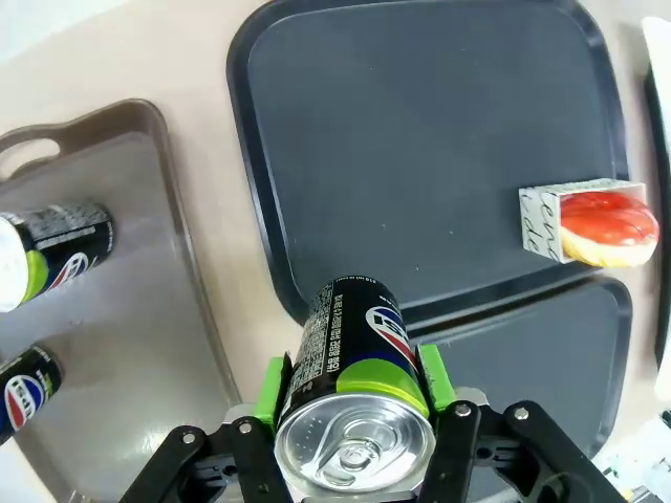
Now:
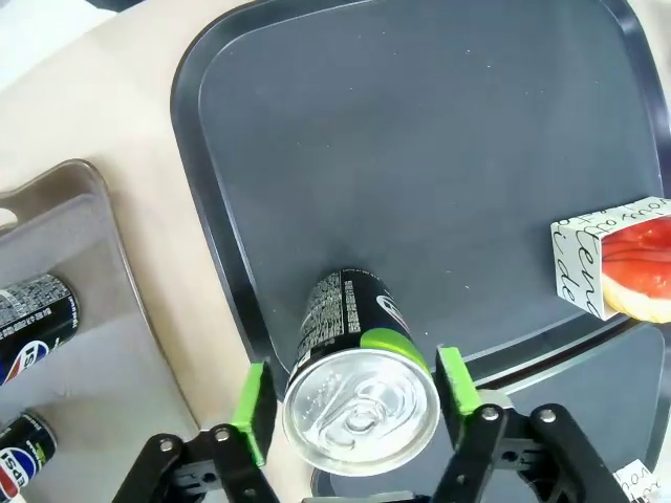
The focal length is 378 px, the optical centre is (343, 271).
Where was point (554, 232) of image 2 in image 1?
[521, 195]
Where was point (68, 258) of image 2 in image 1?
[108, 189]
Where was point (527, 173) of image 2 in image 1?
[503, 148]
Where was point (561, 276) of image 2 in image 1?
[527, 231]
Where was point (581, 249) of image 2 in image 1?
[543, 206]
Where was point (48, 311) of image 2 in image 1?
[93, 230]
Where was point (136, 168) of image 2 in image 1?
[186, 114]
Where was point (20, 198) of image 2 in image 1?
[69, 131]
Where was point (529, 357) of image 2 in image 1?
[497, 298]
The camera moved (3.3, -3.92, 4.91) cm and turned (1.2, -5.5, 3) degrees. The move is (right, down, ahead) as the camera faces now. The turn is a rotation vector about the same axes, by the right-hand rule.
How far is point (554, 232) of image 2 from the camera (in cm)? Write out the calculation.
Same point in image 1: (521, 195)
Lens distortion: too large to triangulate
Estimated depth ≈ 22.0 cm
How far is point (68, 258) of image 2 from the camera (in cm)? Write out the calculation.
Same point in image 1: (108, 189)
Lens distortion: too large to triangulate
Estimated depth ≈ 21.4 cm
